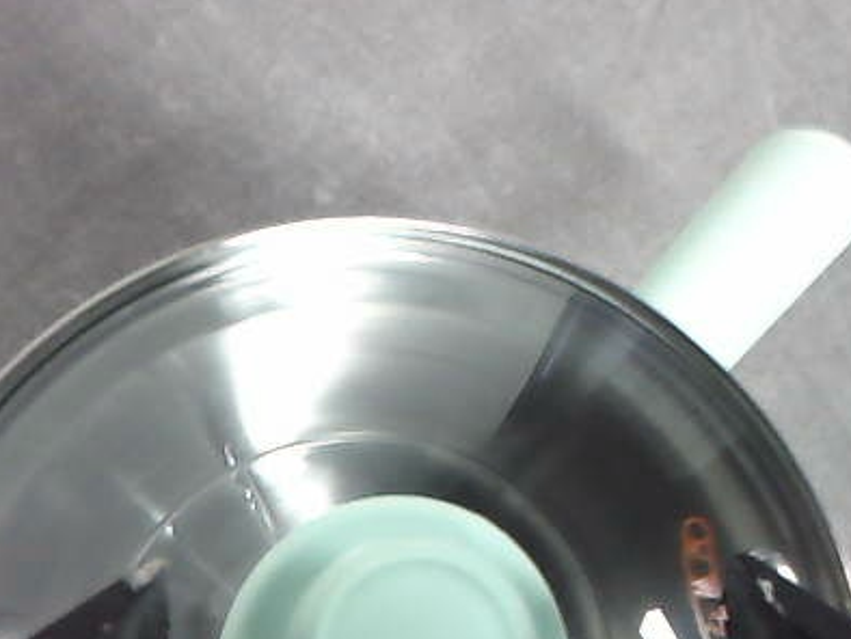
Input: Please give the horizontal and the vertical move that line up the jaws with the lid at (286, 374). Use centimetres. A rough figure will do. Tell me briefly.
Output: 3cm to the left and 0cm up should do it.
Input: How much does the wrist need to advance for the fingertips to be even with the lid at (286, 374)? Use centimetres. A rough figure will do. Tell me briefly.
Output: 7cm more.
